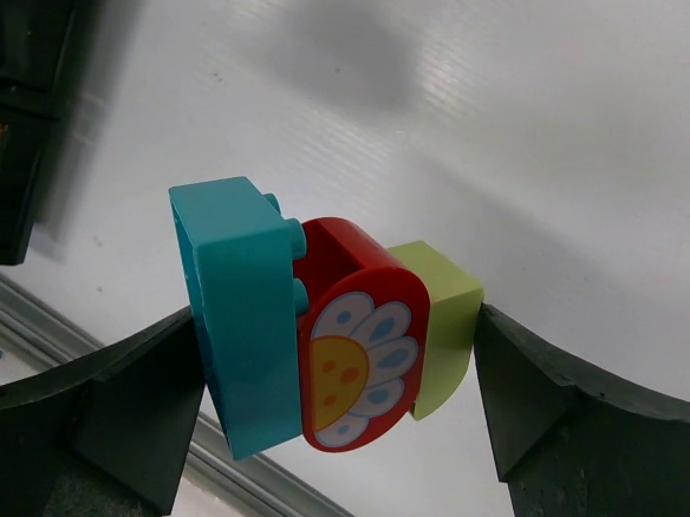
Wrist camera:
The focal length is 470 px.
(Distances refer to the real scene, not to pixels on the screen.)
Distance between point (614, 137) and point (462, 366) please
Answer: 16.8 cm
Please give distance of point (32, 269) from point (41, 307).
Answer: 3.4 cm
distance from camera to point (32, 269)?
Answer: 38.1 cm
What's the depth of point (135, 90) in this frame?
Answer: 30.4 cm
